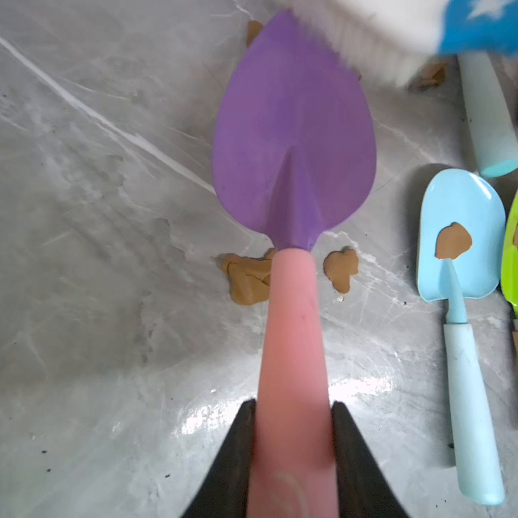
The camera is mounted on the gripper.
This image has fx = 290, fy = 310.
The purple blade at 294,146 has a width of 0.075m.
